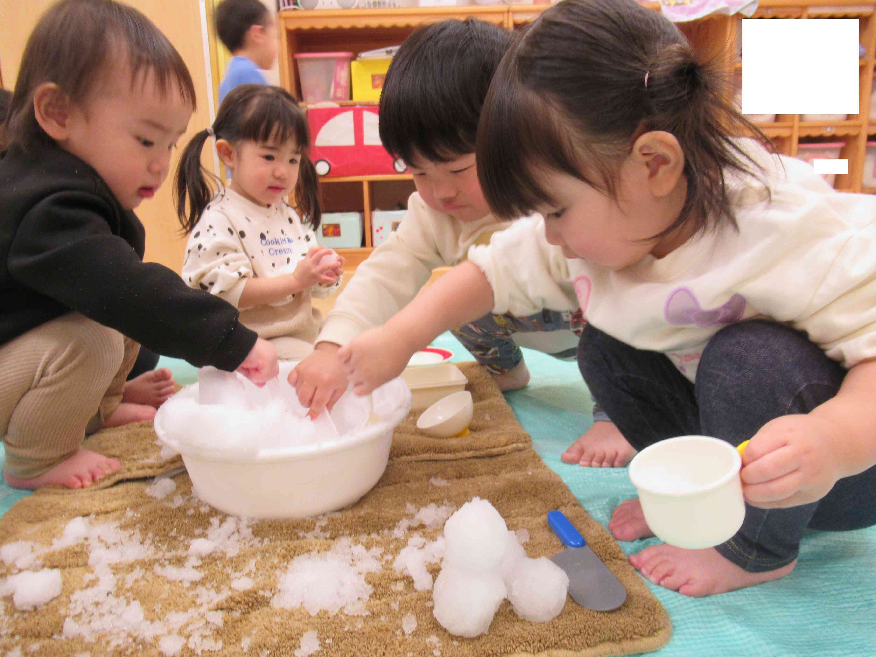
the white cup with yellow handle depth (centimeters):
64.0
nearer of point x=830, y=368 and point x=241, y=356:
point x=830, y=368
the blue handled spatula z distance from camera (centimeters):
80.3
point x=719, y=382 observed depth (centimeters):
77.3
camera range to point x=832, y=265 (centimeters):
70.9
